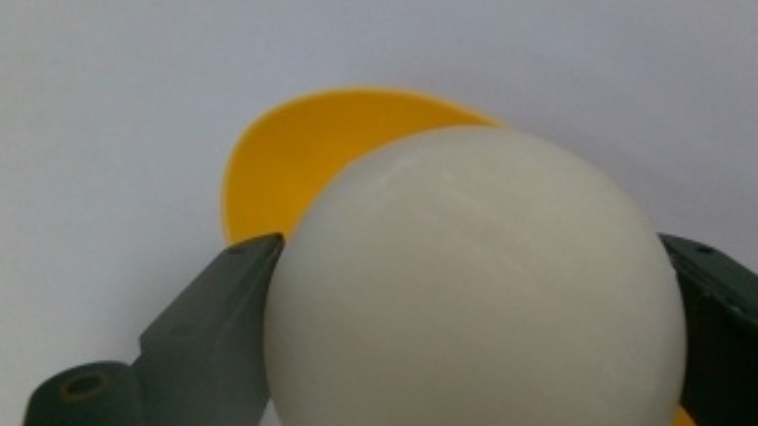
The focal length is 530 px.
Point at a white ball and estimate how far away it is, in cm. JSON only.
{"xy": [478, 337], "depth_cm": 7.1}
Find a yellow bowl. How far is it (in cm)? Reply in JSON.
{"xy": [330, 124], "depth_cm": 14.5}
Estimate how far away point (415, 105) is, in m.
0.138
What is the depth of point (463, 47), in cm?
20.0
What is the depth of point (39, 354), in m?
0.196
